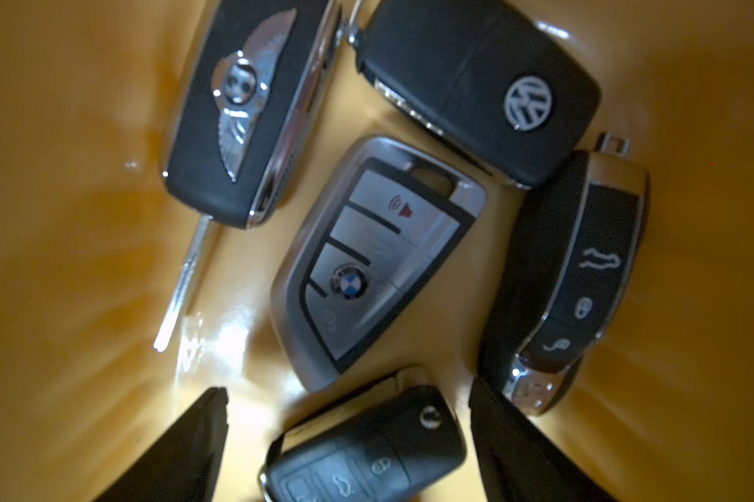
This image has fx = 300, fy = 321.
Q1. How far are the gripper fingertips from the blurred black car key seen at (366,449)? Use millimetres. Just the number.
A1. 14

